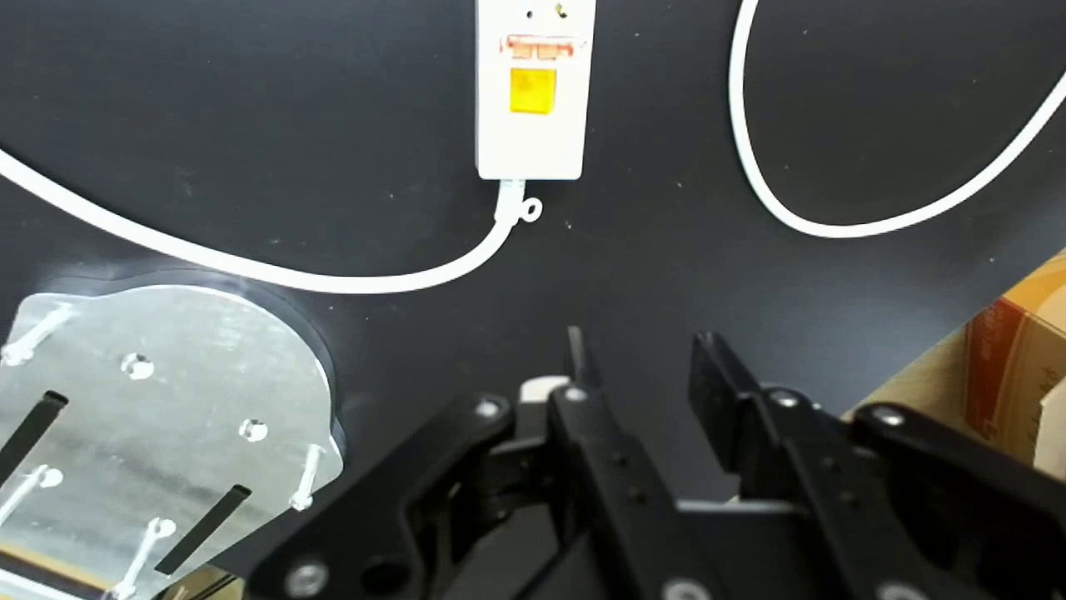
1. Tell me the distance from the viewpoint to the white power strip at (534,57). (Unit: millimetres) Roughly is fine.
265 millimetres
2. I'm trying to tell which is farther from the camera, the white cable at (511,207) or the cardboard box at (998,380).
The cardboard box
